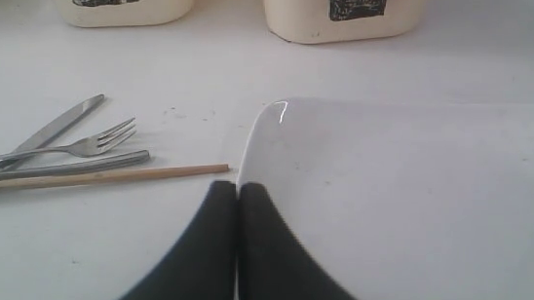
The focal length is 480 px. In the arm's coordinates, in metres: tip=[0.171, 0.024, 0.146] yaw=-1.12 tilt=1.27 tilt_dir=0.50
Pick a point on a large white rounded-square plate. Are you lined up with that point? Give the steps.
Large white rounded-square plate: pixel (395, 203)
Going straight down, the gripper lands: below the picture
Error right in the picture ~ 0.086 m
Error up in the picture ~ 0.133 m
Picture right, in the arm's axes = (cos(yaw), sin(yaw)) = (cos(-1.12), sin(-1.12)) = (0.436, -0.900)
Picture up, in the arm's axes = (-sin(yaw), cos(yaw)) = (0.900, 0.436)
Move = error right * picture right + error up * picture up = 0.086 * (0.436, -0.900) + 0.133 * (0.900, 0.436) = (0.157, -0.019) m
Goal = tip + move = (0.171, 0.024) + (0.157, -0.019) = (0.328, 0.005) m
Distance to move = sqrt(0.157**2 + (-0.019)**2) = 0.158 m
Lined up (within 0.02 m)? 0.158 >= 0.02, so no
